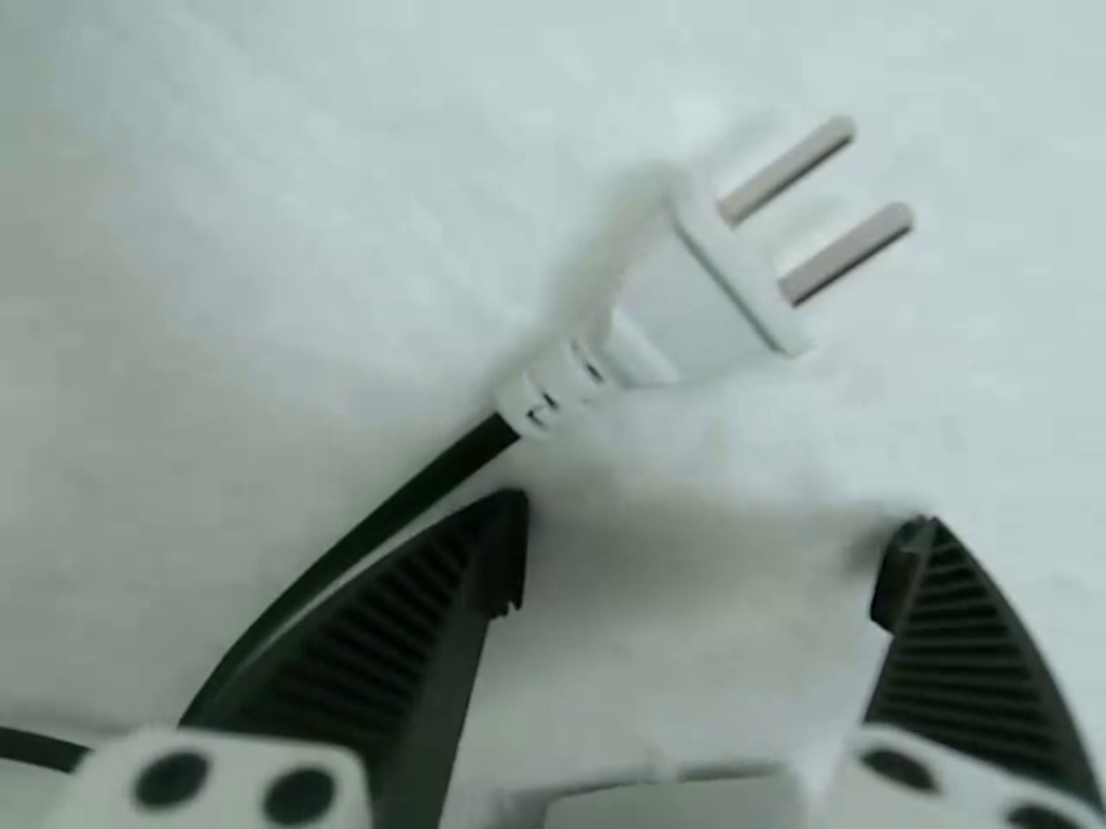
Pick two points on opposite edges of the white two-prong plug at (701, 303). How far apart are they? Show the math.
Physical size ≈ 2.1 cm
Opposite edges: (667, 202), (724, 372)
Size in pixels = √((724 − 667)² + (372 − 202)²) = 179 px
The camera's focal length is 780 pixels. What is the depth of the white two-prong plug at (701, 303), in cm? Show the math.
Depth = focal length × physical size / size in pixels = 780 × 2.1 / 179 = 9.2 cm
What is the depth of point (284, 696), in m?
0.08
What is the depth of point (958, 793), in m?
0.07
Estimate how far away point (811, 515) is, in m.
0.12
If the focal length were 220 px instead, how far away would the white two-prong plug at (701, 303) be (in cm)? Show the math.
Depth = focal length × physical size / size in pixels = 220 × 2.1 / 179 = 2.6 cm
